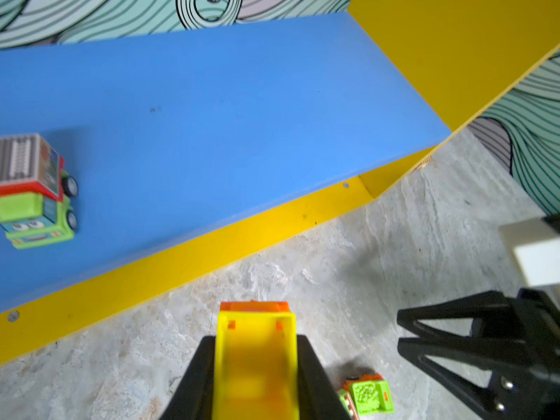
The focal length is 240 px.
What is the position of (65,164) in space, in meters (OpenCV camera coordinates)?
(-0.150, -0.030, 0.149)

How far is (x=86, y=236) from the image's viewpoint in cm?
13.5

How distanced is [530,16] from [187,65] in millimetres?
269

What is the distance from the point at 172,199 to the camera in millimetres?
158

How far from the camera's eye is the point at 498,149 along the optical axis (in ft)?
1.794

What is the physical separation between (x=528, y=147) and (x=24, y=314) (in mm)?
816

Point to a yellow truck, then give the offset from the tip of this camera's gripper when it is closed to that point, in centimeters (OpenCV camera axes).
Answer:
[257,363], offset (0.3, -0.6, -1.9)

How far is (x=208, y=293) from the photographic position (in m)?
0.271

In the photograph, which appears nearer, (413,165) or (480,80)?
(480,80)

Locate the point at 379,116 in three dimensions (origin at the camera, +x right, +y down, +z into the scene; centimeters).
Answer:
(9.7, -8.7, 24.7)

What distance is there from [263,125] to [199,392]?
0.185 meters

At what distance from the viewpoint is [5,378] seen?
192mm

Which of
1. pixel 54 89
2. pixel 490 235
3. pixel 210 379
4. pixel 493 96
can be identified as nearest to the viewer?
pixel 210 379

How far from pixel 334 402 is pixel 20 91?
27.2cm

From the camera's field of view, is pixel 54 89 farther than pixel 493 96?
No

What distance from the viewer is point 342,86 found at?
0.829 feet

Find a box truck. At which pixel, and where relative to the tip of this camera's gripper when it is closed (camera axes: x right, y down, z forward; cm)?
(25, 188), offset (-12.3, -6.3, 1.6)

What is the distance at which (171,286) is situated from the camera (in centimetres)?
25.8

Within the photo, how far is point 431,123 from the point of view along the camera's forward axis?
0.260 metres
